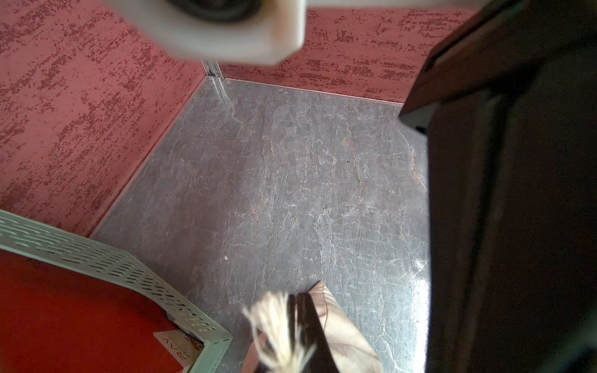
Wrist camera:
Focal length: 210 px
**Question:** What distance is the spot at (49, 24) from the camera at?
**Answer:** 32.7 cm

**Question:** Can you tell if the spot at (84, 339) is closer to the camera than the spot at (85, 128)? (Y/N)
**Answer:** Y

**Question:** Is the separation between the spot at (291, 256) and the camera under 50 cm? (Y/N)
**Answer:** Y

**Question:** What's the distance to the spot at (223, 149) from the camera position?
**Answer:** 50.6 cm

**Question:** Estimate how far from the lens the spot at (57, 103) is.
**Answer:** 35.2 cm

